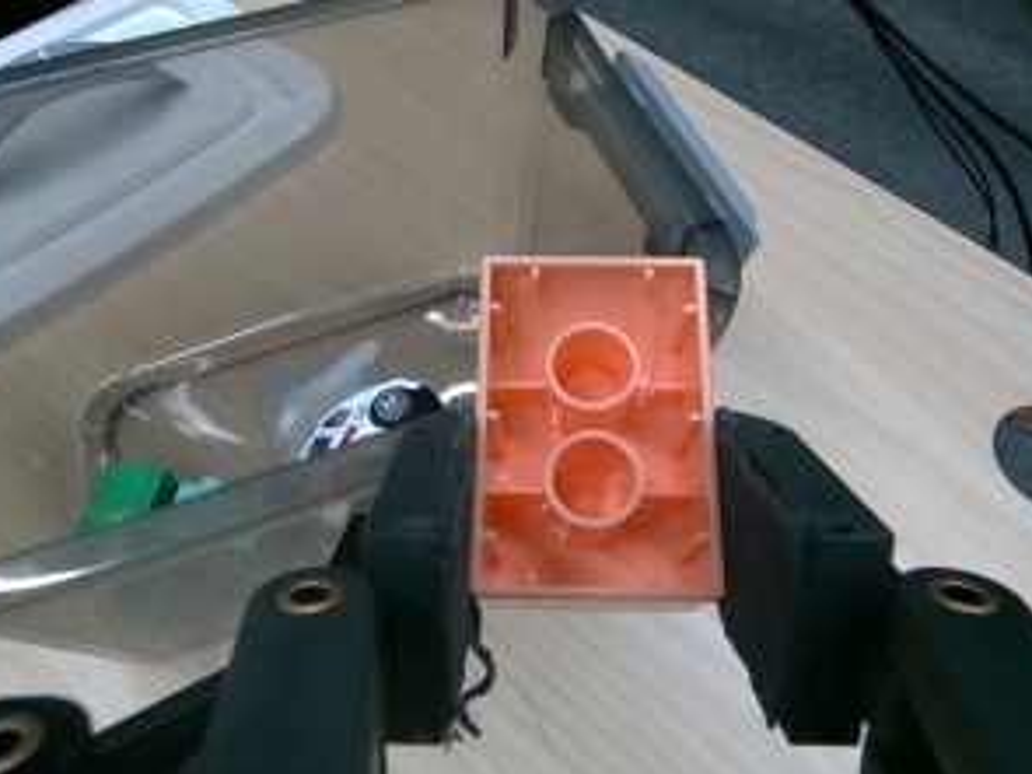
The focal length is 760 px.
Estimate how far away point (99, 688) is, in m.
0.264
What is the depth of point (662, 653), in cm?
27.3
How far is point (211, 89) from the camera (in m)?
0.241
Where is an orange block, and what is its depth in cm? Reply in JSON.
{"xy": [596, 488], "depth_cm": 10.4}
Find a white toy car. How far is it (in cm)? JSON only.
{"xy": [397, 401], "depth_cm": 26.4}
